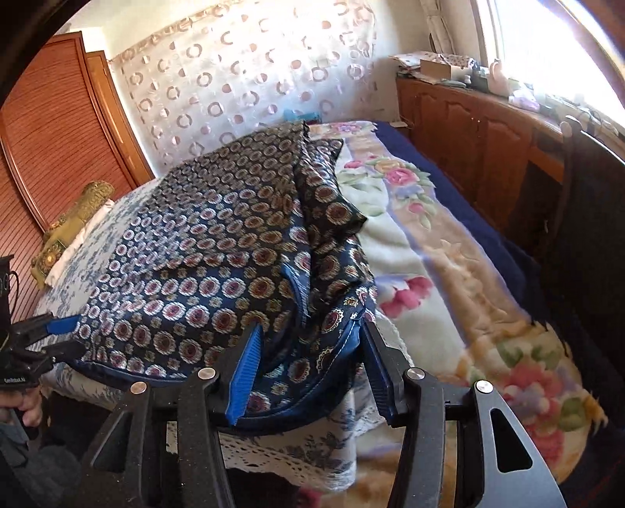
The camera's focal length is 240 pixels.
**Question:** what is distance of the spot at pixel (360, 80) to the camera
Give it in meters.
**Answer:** 1.46 m

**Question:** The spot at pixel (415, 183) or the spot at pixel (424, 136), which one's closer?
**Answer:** The spot at pixel (415, 183)

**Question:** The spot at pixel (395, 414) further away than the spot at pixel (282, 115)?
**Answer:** No

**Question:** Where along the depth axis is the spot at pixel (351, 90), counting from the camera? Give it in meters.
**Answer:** 1.53 m

